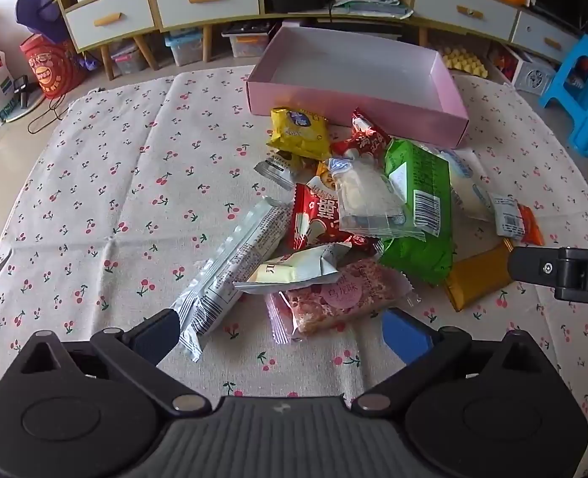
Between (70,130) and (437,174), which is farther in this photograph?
(70,130)

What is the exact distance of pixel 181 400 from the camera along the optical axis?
0.06 meters

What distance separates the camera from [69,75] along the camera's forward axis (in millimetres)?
1004

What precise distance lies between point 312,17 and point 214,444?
1217 millimetres

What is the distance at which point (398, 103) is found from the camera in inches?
11.63

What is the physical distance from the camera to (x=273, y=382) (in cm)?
19.7

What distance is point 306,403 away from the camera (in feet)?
0.20

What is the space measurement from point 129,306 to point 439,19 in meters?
1.28

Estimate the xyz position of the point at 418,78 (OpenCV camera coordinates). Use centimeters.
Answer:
(19.4, -24.5, 41.1)

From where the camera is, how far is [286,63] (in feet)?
1.35

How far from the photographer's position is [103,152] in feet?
1.07

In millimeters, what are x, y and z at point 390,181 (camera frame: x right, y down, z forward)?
(75, -44, 234)

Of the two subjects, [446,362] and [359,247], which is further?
[359,247]

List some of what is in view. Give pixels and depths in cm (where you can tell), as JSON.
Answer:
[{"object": "pink rice-crisp bar", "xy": [343, 299], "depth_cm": 20.4}, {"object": "yellow packet", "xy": [300, 133], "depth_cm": 28.4}, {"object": "empty pink box", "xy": [351, 101], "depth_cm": 30.6}, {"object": "blue plastic stool", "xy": [587, 90]}, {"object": "long silver packet", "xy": [233, 268], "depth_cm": 21.1}, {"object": "cherry-print cloth", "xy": [115, 204], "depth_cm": 28.2}]

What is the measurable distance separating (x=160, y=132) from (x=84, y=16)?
1.03m

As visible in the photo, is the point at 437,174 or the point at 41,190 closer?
the point at 437,174

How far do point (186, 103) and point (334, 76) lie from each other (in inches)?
8.15

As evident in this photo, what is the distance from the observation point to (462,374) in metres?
0.08
